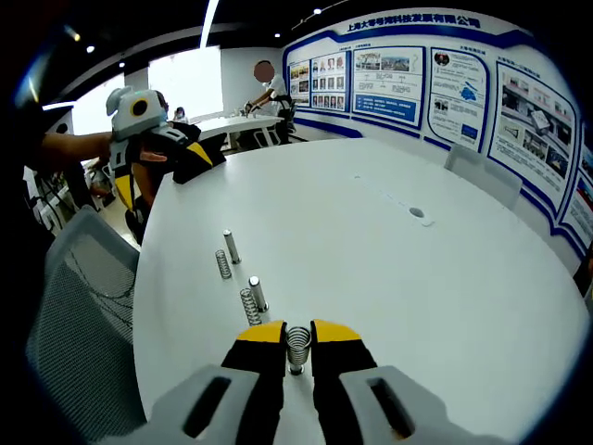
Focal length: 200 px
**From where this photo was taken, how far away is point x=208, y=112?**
~3.46 metres

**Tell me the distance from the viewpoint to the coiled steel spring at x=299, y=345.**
~0.10 metres

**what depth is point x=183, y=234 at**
~0.35 metres

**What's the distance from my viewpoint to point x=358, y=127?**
~2.50 metres

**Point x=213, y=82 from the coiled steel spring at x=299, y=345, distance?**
~4.82 metres

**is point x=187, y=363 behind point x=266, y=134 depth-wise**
No

